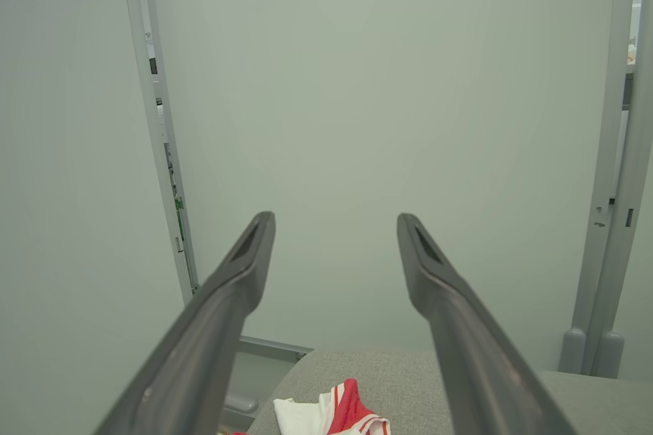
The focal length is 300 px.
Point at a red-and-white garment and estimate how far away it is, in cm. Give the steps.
Pixel: (334, 420)
Edge pixels: (274, 409), (369, 409)
Apparent span = 369 - 274 = 95 px
Real span ≈ 10.1 cm
Distance = focal length * real span / apparent span = 300 * 10.1 / 95 = 31.9 cm
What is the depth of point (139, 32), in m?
0.534
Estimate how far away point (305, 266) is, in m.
0.783
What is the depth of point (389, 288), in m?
0.722
